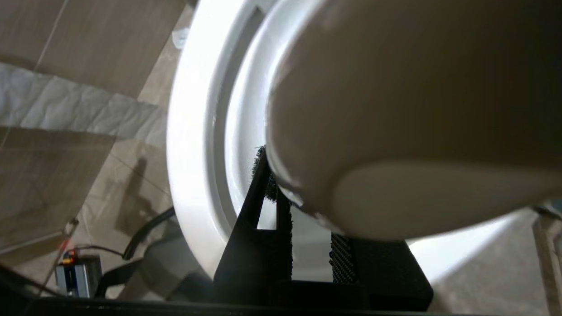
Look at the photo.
* **nearest to cam (the spot at pixel (211, 138)|the spot at pixel (152, 272)):** spot at pixel (211, 138)
* **the spot at pixel (201, 104) vs the spot at pixel (21, 234) farther:** spot at pixel (21, 234)
* **the spot at pixel (523, 228) depth value (inches):** 24.5
* **the spot at pixel (548, 256) camera distance (inches):** 23.2
* **the spot at pixel (117, 284) to the spot at pixel (201, 104) straight line (inches):** 18.0
* **range to the spot at pixel (117, 284) (inches):** 21.7
* **dist the spot at pixel (523, 228) to the spot at pixel (152, 272) (inches):** 29.8
* **point-to-point distance the spot at pixel (211, 138)–the spot at pixel (21, 234) (inches):** 27.9
